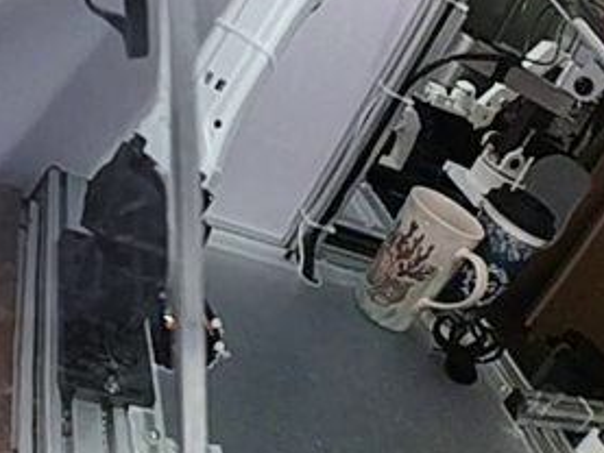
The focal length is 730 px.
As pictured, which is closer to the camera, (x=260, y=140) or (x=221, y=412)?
(x=221, y=412)

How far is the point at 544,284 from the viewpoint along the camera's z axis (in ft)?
9.44

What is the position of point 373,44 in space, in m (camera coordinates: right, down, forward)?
(0.077, -0.186, 0.741)

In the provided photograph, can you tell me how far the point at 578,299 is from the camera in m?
2.72

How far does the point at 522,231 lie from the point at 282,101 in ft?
0.96

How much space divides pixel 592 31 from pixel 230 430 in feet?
1.60

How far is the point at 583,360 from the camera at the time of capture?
8.616 ft

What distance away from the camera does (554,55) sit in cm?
81.6

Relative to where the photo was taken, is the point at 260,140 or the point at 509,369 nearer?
the point at 260,140

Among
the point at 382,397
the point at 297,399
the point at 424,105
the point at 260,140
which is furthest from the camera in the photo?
the point at 424,105

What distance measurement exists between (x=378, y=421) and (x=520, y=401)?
21.7cm

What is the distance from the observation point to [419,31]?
2.400 ft

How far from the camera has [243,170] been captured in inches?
30.73

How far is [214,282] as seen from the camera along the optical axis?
0.70m

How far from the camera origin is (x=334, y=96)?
76.2 cm

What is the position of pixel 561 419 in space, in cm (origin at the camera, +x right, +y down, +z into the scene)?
(29.7, 22.1, 78.6)

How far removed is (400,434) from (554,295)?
2.37m

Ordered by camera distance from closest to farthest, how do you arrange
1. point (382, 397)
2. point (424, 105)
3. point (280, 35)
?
point (280, 35), point (382, 397), point (424, 105)

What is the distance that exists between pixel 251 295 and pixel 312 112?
203 mm

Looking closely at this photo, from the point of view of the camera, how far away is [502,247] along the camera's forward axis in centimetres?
78.3

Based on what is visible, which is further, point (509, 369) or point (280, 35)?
point (509, 369)

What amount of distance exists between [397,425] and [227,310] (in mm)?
189

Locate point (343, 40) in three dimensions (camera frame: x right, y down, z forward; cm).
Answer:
(4.4, -18.8, 72.8)
